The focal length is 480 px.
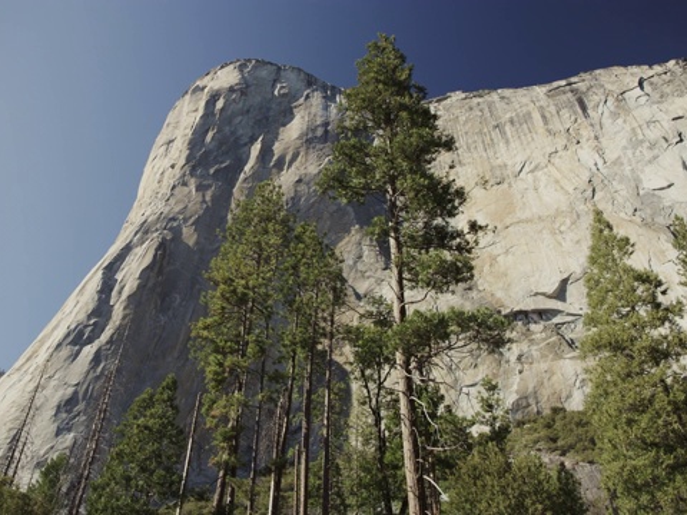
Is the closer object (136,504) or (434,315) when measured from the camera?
(434,315)

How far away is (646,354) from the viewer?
18.2 metres

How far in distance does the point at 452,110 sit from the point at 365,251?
29.4 meters

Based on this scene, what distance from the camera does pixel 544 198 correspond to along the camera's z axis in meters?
61.4

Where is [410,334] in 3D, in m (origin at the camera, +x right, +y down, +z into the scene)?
(1.42, 1.65, 10.31)

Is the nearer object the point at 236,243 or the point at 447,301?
the point at 236,243

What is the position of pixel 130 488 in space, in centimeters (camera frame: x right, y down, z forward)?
(-1232, 1337, 2705)

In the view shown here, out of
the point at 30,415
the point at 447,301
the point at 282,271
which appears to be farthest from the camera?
the point at 447,301

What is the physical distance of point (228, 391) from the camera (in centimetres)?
2425

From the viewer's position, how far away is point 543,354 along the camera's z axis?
51453 millimetres

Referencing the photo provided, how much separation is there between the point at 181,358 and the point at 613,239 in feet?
160

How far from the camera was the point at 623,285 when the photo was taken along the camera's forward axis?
2034 centimetres

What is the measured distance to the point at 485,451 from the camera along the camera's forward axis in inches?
820

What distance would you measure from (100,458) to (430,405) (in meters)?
36.9

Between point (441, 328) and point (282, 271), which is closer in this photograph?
point (441, 328)

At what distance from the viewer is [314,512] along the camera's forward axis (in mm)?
31404

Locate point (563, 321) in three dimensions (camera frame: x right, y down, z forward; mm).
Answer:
(23809, 6917, 52582)

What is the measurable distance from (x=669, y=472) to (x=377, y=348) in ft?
41.8

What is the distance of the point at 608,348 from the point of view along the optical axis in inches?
755

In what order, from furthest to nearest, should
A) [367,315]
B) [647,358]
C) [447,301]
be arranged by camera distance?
[447,301]
[647,358]
[367,315]

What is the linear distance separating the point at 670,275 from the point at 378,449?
133 ft

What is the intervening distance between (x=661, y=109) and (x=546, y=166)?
13918 millimetres

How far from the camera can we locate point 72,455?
42.7 metres
